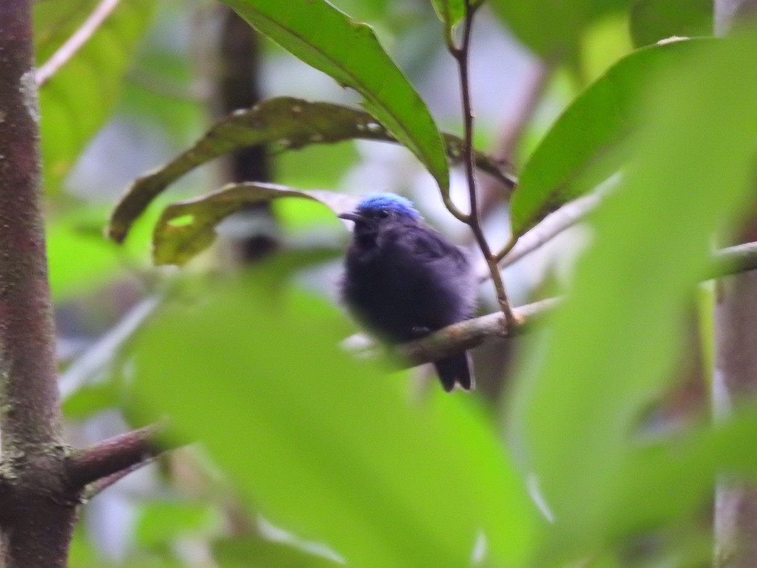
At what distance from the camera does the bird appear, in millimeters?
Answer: 644
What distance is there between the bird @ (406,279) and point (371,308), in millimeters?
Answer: 21
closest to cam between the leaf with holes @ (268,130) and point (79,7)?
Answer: leaf with holes @ (268,130)
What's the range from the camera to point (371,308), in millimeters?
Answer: 648
